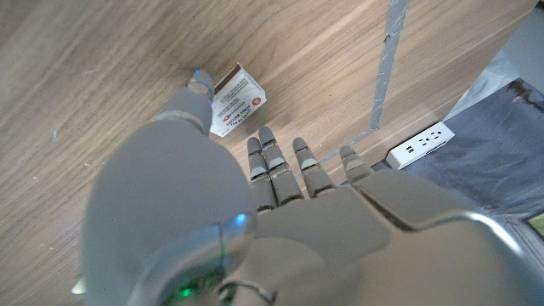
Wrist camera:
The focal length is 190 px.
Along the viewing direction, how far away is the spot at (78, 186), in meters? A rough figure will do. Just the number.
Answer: 0.17
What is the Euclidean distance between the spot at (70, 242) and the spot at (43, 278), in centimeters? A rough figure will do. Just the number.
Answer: 12
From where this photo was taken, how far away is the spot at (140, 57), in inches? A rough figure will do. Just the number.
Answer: 4
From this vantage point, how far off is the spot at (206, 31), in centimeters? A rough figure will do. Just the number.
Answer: 12
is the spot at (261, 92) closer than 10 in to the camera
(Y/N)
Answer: Y
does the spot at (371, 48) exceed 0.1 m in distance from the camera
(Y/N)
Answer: Y
